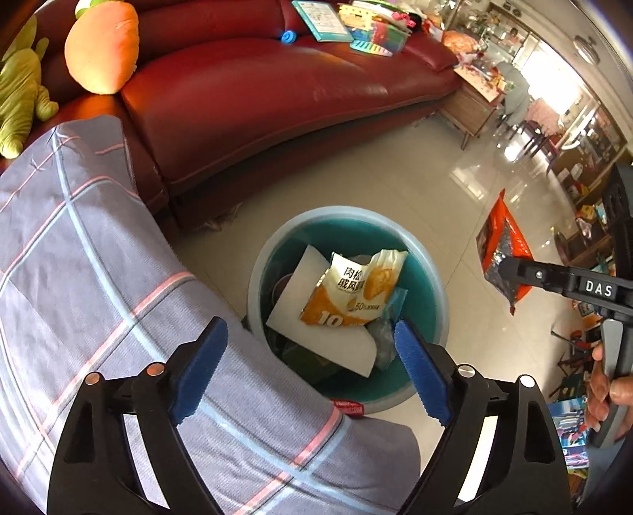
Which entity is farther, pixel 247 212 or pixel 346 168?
pixel 346 168

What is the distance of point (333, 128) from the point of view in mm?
633

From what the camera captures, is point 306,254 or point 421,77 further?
point 421,77

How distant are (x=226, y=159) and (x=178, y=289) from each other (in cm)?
35.0

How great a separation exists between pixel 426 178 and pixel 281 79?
0.909m

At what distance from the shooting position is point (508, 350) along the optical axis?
2.443 feet

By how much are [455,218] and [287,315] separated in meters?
1.060

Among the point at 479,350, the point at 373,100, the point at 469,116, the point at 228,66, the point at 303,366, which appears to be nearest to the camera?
the point at 303,366

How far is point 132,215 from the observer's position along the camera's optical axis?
0.177 metres

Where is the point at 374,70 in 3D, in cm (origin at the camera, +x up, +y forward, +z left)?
(66.3, 65.2, -23.2)

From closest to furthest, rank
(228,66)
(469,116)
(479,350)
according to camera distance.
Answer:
(228,66)
(479,350)
(469,116)

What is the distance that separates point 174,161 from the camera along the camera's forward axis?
346 mm

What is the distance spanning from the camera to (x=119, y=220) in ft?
0.531

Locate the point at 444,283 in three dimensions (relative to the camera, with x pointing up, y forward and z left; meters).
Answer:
(-0.096, 0.816, -0.508)

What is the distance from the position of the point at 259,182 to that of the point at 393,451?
2.051 feet

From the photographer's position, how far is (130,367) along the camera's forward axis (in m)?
0.119

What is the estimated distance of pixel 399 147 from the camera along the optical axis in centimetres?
113.9

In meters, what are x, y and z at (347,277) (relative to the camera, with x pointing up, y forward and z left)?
(-0.019, 0.238, -0.037)

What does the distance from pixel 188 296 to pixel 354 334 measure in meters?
0.183

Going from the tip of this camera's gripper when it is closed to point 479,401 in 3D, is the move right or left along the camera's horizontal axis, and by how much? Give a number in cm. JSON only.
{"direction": "right", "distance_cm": 5.1}

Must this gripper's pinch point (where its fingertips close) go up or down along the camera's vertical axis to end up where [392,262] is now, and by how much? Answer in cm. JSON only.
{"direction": "up", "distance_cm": 2.9}

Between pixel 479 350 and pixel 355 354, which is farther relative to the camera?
pixel 479 350

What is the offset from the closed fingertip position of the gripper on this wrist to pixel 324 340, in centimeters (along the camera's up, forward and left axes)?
(-5.5, 12.3, -1.6)

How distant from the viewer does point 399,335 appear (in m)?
0.108

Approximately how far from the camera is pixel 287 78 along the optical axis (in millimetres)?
456

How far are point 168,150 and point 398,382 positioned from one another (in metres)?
0.480

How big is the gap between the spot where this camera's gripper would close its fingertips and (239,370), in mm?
59
